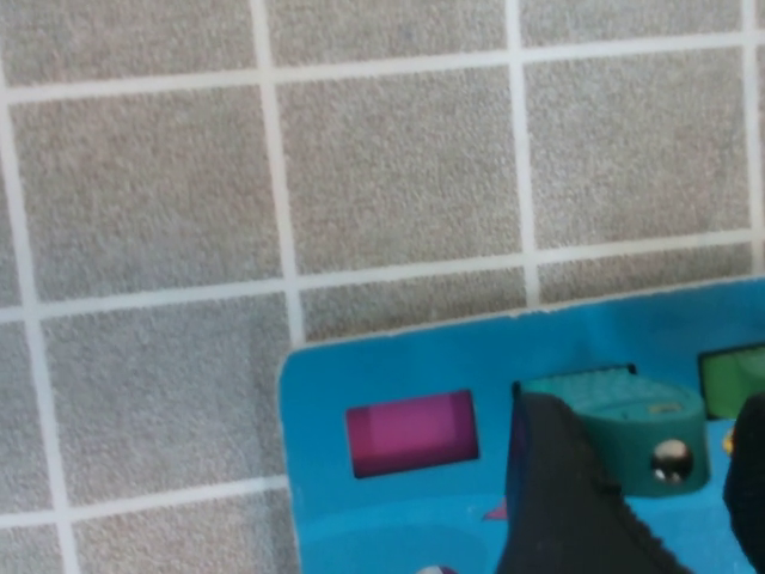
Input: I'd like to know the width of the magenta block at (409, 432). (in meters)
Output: approx. 0.014 m
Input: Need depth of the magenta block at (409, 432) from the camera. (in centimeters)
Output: approx. 14.4 cm
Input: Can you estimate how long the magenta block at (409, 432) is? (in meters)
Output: approx. 0.025 m
